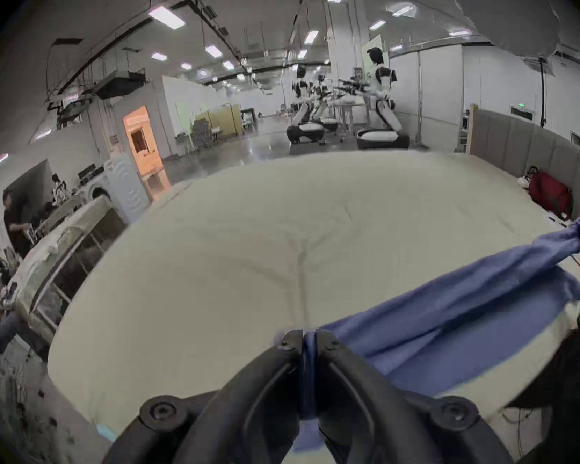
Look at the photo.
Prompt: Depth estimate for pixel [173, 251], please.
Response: 46.4cm

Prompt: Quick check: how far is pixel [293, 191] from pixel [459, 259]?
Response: 49.9cm

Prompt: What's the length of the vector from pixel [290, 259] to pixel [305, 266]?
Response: 3.6cm

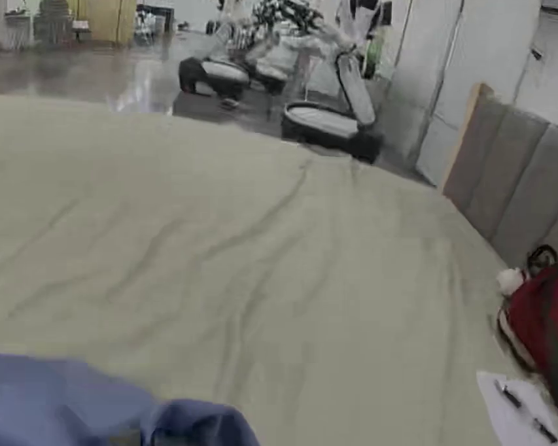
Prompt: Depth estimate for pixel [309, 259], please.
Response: 52.9cm

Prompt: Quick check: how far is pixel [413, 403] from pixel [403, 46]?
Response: 417.8cm

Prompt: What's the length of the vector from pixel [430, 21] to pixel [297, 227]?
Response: 366.1cm

